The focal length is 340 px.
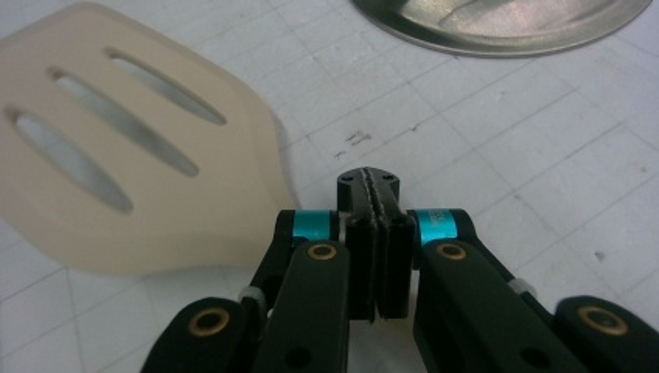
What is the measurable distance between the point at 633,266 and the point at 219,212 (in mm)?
127

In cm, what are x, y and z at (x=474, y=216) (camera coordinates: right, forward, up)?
(4.7, 10.8, -1.0)

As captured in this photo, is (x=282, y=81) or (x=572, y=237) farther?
(x=282, y=81)

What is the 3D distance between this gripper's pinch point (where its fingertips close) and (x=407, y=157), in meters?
0.027

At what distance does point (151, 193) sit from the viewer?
107 millimetres

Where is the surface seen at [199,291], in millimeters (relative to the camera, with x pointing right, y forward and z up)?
(-41, 108, -34)

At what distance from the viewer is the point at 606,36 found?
0.136 meters

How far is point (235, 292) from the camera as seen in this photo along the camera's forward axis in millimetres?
100

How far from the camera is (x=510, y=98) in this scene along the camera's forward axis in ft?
0.419

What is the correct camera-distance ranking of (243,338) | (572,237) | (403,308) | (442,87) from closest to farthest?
(243,338) → (403,308) → (572,237) → (442,87)

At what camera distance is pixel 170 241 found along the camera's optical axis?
114mm

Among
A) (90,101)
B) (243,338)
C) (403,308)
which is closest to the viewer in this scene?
(243,338)

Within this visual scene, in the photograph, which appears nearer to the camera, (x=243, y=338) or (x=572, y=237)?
(x=243, y=338)

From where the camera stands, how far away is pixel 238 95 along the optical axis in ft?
0.462

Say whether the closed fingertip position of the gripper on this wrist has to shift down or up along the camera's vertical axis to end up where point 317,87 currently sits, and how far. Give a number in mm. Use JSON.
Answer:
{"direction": "up", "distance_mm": 47}

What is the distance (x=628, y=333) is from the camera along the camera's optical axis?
49 millimetres

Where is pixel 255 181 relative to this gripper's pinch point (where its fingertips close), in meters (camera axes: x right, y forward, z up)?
(-0.035, 0.009, 0.008)

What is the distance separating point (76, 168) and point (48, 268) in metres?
0.041

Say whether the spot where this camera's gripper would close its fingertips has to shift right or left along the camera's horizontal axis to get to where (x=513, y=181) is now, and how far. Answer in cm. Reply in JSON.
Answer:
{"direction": "right", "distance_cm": 5.3}

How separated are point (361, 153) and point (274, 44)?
0.241ft

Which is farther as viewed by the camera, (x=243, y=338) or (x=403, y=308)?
(x=403, y=308)

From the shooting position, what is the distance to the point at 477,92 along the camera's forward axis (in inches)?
5.15

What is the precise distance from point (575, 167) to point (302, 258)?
0.102 meters

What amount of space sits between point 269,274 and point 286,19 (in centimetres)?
13.7

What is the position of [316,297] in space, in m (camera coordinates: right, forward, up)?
(-0.002, 0.054, -0.018)

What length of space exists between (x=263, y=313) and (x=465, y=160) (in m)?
0.087

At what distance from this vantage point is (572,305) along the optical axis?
0.176 ft
